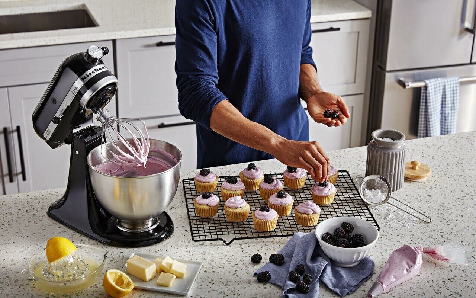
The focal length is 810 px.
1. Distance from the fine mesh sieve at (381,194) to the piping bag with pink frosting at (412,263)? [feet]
approximately 1.0 ft
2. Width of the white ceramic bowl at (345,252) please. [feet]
approximately 0.4 ft
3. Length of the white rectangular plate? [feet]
approximately 0.5 ft
